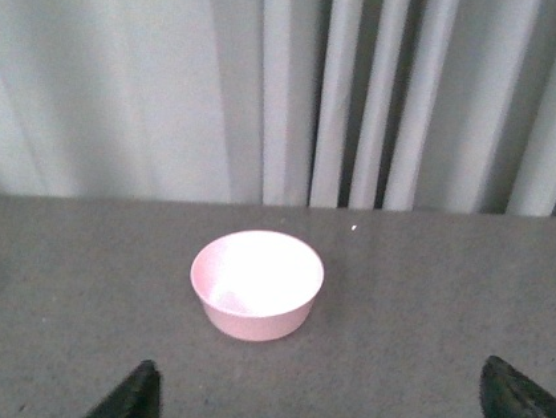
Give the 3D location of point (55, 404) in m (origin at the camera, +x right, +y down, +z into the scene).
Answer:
(-0.178, 0.155, 0.406)

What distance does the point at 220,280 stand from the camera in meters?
0.516

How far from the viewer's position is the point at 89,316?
0.492m

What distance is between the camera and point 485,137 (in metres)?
0.606

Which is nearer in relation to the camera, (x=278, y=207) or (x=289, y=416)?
(x=289, y=416)

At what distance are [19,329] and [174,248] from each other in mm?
178

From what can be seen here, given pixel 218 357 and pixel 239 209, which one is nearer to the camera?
pixel 218 357

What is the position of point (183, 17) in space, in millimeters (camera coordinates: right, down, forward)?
(-94, -190, 542)

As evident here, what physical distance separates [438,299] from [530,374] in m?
0.111

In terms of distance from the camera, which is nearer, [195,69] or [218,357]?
[218,357]

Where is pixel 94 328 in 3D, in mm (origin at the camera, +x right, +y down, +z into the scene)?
(-169, 110, 479)

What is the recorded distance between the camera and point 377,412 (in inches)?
15.91

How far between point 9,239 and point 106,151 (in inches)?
5.97

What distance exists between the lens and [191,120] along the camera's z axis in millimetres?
607

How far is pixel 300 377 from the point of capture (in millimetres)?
433

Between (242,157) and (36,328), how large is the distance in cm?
29.2

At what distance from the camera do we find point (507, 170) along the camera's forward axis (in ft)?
2.141

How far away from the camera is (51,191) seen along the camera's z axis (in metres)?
0.676

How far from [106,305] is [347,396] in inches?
9.67

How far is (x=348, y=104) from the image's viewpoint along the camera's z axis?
0.571 meters

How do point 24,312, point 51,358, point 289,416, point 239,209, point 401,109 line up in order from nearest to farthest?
point 289,416, point 51,358, point 24,312, point 401,109, point 239,209

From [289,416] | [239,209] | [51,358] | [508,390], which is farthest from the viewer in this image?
[239,209]

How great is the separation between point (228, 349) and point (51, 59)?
0.371m
